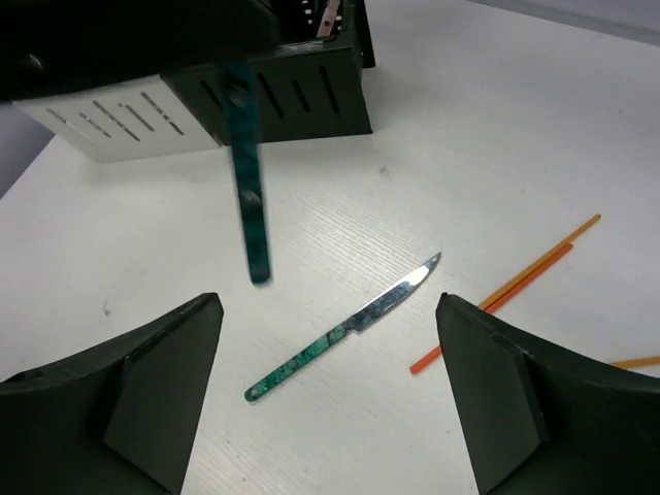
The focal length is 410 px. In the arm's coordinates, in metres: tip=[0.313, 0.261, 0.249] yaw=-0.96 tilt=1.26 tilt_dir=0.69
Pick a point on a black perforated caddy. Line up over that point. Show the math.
Black perforated caddy: pixel (309, 98)
Where the gripper would land: (391, 369)
Offset right in the image ≈ -0.061 m
Offset up in the image ≈ 0.259 m
Image right, in the arm's axes = (cos(yaw), sin(yaw)) = (cos(-0.96), sin(-0.96)) = (0.574, -0.819)
Image up, in the arm's axes = (-sin(yaw), cos(yaw)) = (0.819, 0.574)
Move = offset right × image right + offset up × image up = -0.061 × (0.574, -0.819) + 0.259 × (0.819, 0.574) = (0.177, 0.199) m
Goal = tip + move = (0.313, 0.261) + (0.177, 0.199) = (0.490, 0.460) m
Length of the move = √(0.177² + 0.199²) = 0.266 m
Already lined up (within 0.02 m)? 0.266 ≥ 0.02, so no
